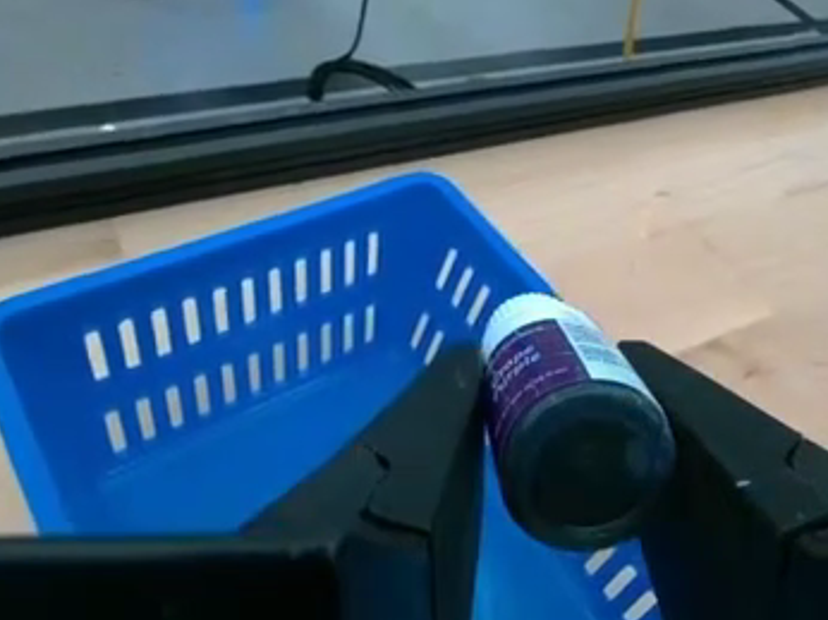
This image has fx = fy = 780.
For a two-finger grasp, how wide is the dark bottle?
Approximately 1.8 cm.
